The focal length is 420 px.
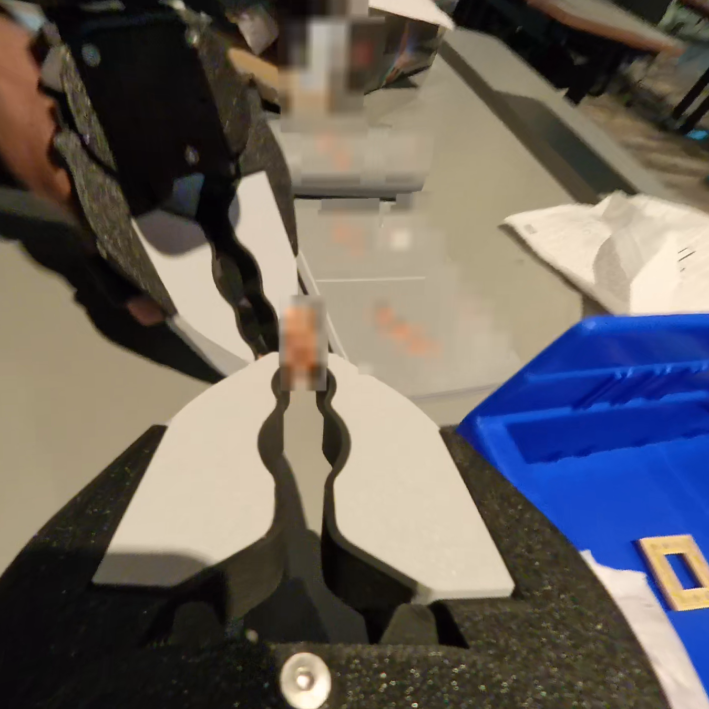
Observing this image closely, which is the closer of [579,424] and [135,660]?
[135,660]

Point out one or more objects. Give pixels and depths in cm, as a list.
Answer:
- blue bin (651,458): 26.9 cm
- white paper sheet (673,256): 33.5 cm

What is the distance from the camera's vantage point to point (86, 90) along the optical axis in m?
0.143

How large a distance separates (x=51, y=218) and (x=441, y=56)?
0.664 meters

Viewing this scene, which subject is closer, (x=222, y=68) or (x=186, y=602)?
(x=186, y=602)

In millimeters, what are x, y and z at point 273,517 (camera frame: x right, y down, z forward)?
(-15, 29, 70)

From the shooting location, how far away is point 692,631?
0.203 metres

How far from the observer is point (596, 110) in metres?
3.995

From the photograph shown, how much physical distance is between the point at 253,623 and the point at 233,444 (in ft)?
0.335

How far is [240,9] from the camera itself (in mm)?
461

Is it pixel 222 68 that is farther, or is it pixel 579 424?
pixel 579 424

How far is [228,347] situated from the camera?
0.187m

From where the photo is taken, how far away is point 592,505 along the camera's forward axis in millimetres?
232

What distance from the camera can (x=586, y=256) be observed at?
38.8 centimetres

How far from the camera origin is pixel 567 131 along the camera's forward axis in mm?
644

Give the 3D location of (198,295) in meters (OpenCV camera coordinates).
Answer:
(-0.069, -0.024, 0.177)

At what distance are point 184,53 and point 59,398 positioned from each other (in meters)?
0.150

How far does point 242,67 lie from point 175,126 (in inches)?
13.86
